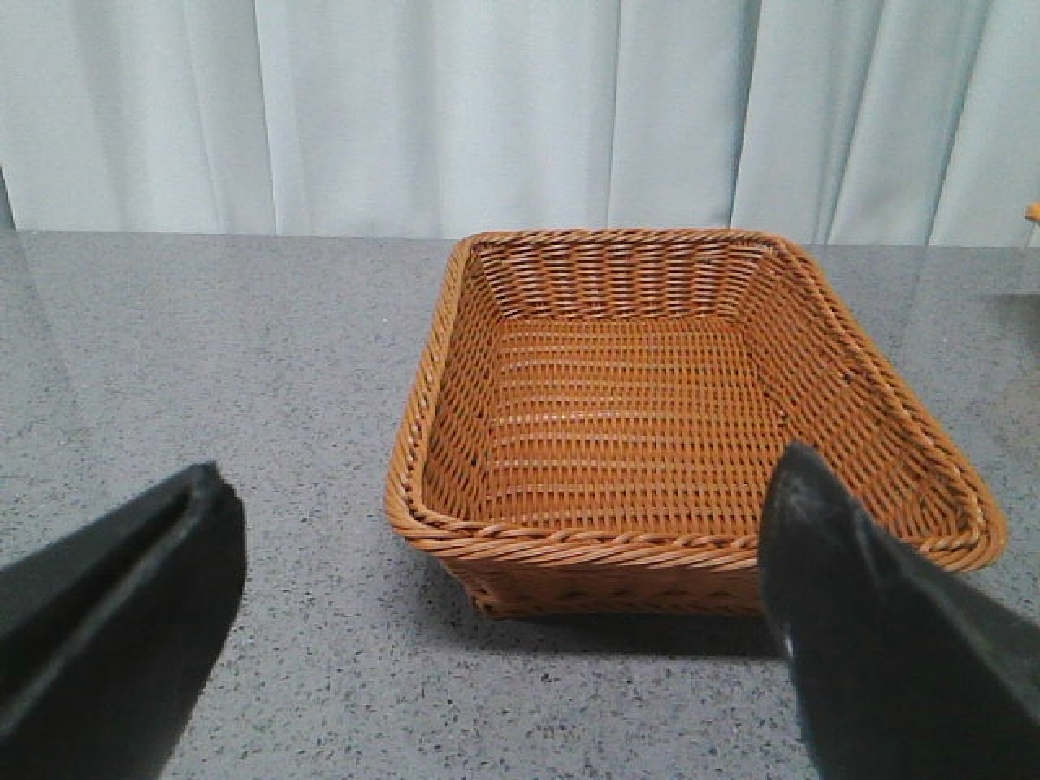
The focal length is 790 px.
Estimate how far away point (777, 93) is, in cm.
68.5
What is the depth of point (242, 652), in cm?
33.0
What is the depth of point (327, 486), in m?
0.427
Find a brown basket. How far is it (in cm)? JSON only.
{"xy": [619, 382], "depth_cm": 50.9}
